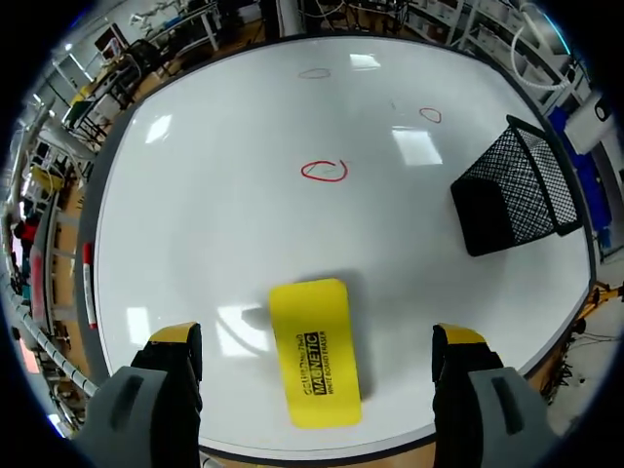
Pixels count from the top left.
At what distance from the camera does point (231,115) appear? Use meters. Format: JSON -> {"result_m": 0.199}
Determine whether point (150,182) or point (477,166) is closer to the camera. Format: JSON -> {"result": "point (477,166)"}
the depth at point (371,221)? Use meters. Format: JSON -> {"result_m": 0.158}
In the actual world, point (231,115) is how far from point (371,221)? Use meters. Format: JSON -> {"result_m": 0.202}
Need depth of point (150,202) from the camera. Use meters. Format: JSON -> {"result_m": 0.180}
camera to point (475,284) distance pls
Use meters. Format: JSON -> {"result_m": 0.138}
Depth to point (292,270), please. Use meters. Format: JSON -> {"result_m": 0.153}
